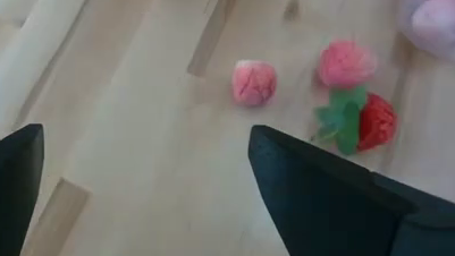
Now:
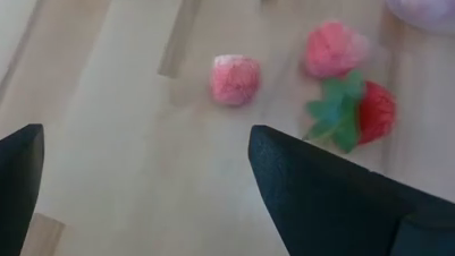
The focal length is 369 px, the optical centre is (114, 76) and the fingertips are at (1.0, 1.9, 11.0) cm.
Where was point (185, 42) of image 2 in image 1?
[213, 46]
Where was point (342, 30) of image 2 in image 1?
[354, 47]
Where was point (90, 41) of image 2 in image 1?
[127, 39]
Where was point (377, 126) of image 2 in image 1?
[376, 133]
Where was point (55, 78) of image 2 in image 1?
[92, 71]
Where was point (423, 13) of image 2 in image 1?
[434, 39]
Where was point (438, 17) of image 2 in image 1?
[447, 44]
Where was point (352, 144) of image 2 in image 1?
[352, 147]
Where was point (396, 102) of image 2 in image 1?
[397, 114]
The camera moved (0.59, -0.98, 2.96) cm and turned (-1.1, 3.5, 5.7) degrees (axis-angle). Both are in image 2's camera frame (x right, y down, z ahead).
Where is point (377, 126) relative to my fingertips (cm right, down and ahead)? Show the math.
Match in image 1: (376, 133)
Lens distortion: small
Corrected for the turn = (376, 133) rotated by (1.1, -3.5, -5.7) degrees = (347, 100)
Disparity in x = 347 - 377 = -30 px
Pixels from centre = 347 - 114 = 233 px
Depth = (focal length · move right - pixels from centre · move ahead) / disparity = (369 · 0.59 - 233 · 2.96) / (-30) = (217.71 - 689.68) / (-30) = -471.97 / (-30) = 15.7 cm
Right of the camera = (x - centre x) · depth / focal length = (377 - 114) · 15.7 / 369 = 11.2 cm
Down from the camera = (y - centre y) · depth / focal length = (126 - 76) · 15.7 / 369 = 2.1 cm
From the fingertips = (right, down, depth) - fingertips = (11.2, 2.1, 15.7) - (1.0, 1.9, 11.0) = (10.2, 0.2, 4.7) cm
Is that point where the fingertips would close? no
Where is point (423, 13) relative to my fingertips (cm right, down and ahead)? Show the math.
Match in image 1: (434, 39)
Lens distortion: small
Corrected for the turn = (434, 39) rotated by (1.1, -3.5, -5.7) degrees = (392, 5)
Disparity in x = 392 - 423 = -31 px
Pixels from centre = 392 - 114 = 278 px
Depth = (focal length · move right - pixels from centre · move ahead) / disparity = (369 · 0.59 - 278 · 2.96) / (-31) = (217.71 - 822.88) / (-31) = -605.17 / (-31) = 19.5 cm
Right of the camera ≈ 16.6 cm
Down from the camera ≈ -3.4 cm
From the fingertips = (right, down, depth) - fingertips = (16.6, -3.4, 19.5) - (1.0, 1.9, 11.0) = (15.6, -5.3, 8.5) cm
Is that point where the fingertips would close? no
